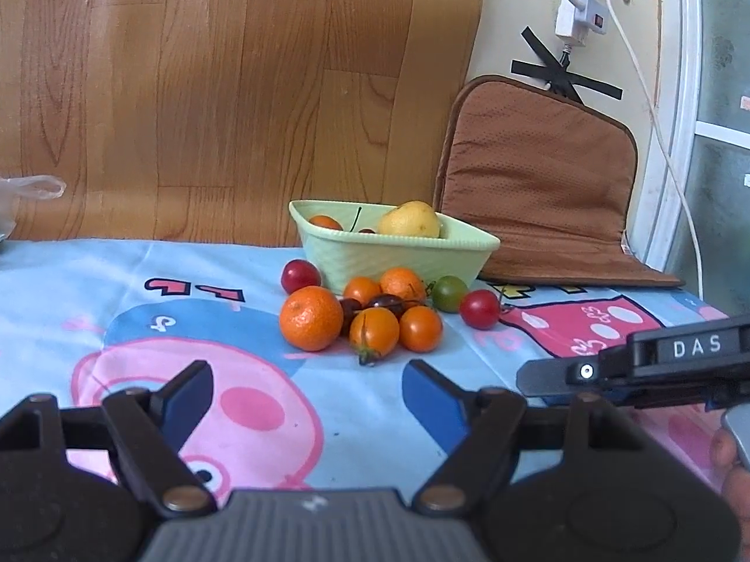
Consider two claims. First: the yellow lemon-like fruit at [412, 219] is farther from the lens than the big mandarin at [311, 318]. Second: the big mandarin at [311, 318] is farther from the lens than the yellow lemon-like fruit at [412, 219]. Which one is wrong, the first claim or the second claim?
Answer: The second claim.
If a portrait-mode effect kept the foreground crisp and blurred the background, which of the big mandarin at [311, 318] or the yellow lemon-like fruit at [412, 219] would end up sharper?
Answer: The big mandarin.
